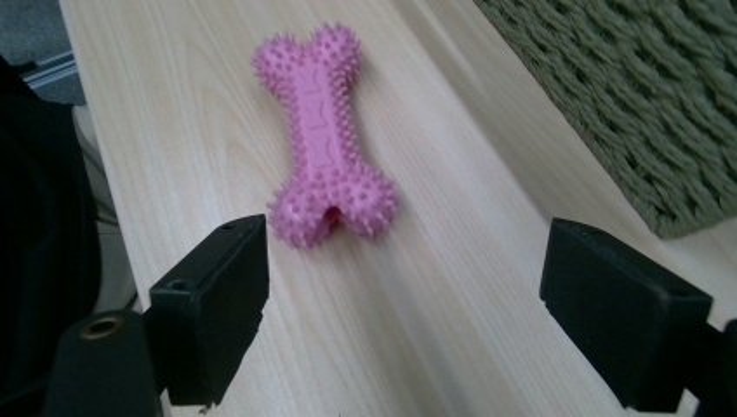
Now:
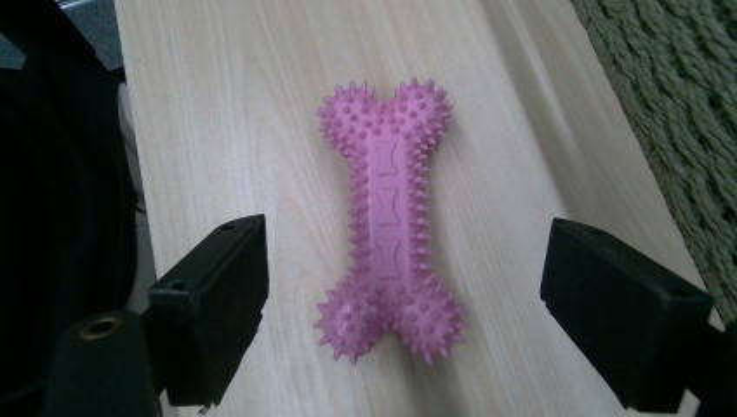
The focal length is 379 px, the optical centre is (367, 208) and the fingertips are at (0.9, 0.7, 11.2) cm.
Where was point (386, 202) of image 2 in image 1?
[314, 110]
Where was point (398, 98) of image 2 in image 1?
[314, 36]
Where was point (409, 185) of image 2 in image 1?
[331, 97]
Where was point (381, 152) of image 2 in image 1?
[305, 77]
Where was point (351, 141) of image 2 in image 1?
[280, 75]
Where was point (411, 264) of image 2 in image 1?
[341, 152]
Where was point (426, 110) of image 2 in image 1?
[338, 42]
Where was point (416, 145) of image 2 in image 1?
[334, 69]
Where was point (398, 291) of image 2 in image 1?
[333, 172]
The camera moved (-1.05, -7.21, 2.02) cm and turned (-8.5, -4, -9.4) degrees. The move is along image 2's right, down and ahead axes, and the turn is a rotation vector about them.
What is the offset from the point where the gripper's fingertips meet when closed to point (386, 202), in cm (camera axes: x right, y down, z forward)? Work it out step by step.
Match in image 1: (314, 110)
Lens distortion: small
Corrected for the turn = (314, 110) rotated by (8.5, 4, 9.4) degrees = (361, 43)
Parallax in y = 43 - 202 = -159 px
Pixels from centre = 43 - 208 = -165 px
Depth = (focal length * move down - pixels from centre * move ahead) / parallax = (379 * (-7.21) - (-165) * 2.02) / (-159) = (-2732.59 - (-333.3)) / (-159) = -2399.29 / (-159) = 15.1 cm
Right of the camera = (x - centre x) * depth / focal length = (386 - 367) * 15.1 / 379 = 0.8 cm
Down from the camera = (y - centre y) * depth / focal length = (202 - 208) * 15.1 / 379 = -0.2 cm
From the fingertips = (right, down, depth) - fingertips = (0.8, -0.2, 15.1) - (0.9, 0.7, 11.2) = (-0.1, -0.9, 3.9) cm
If I closed now, would that point be between the fingertips? no
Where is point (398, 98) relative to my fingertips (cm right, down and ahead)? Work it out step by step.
Match in image 1: (314, 36)
Lens distortion: small
Corrected for the turn = (314, 36) rotated by (8.5, 4, 9.4) degrees = (373, -41)
Parallax in y = -41 - 98 = -139 px
Pixels from centre = -41 - 208 = -249 px
Depth = (focal length * move down - pixels from centre * move ahead) / parallax = (379 * (-7.21) - (-249) * 2.02) / (-139) = (-2732.59 - (-502.98)) / (-139) = -2229.61 / (-139) = 16.0 cm
Right of the camera = (x - centre x) * depth / focal length = (398 - 367) * 16.0 / 379 = 1.3 cm
Down from the camera = (y - centre y) * depth / focal length = (98 - 208) * 16.0 / 379 = -4.6 cm
From the fingertips = (right, down, depth) - fingertips = (1.3, -4.6, 16.0) - (0.9, 0.7, 11.2) = (0.4, -5.3, 4.8) cm
If I closed now, would that point be between the fingertips? no
